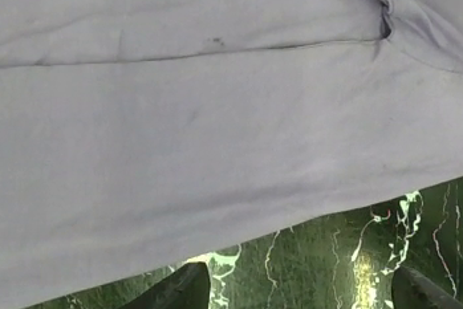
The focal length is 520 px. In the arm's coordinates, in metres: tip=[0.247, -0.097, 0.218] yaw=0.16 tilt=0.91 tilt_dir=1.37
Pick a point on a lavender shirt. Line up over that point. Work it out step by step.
Lavender shirt: pixel (148, 84)
Spot straight below the gripper: (168, 224)
Gap right in the picture ≈ -0.014 m
Gap up in the picture ≈ 0.088 m
Picture right, in the arm's axes = (cos(yaw), sin(yaw)) = (cos(0.16), sin(0.16)) = (0.987, 0.159)
Picture up, in the arm's axes = (-sin(yaw), cos(yaw)) = (-0.159, 0.987)
Move = gap right × picture right + gap up × picture up = -0.014 × (0.987, 0.159) + 0.088 × (-0.159, 0.987) = (-0.028, 0.085) m
Goal = tip + move = (0.247, -0.097) + (-0.028, 0.085) = (0.219, -0.012) m
Length of the move = √((-0.028)² + 0.085²) = 0.089 m
Lined up to begin with (within 0.02 m)? 0.089 ≥ 0.02, so no
